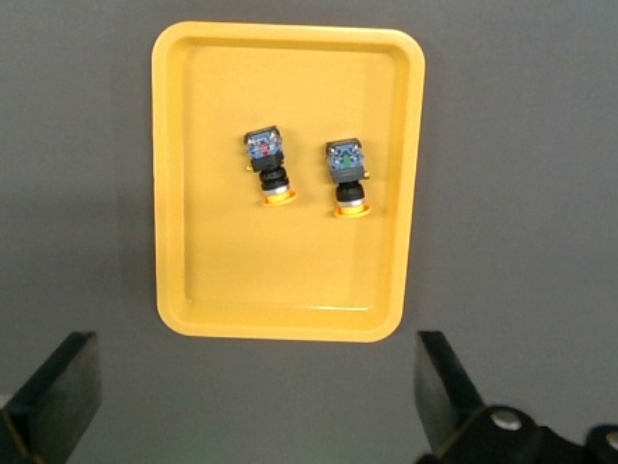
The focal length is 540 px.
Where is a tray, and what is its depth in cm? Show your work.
Location: (292, 271)
Edges: (279, 337), (290, 25)
Span in the image = √((290 − 279)² + (337 − 25)²) = 312 px
True span ≈ 33.1 cm
Distance = focal length × true span ÷ span in the image = 540 × 33.1 ÷ 312 = 57.3 cm
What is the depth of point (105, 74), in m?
0.554
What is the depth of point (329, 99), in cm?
55.5
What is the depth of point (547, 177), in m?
0.570
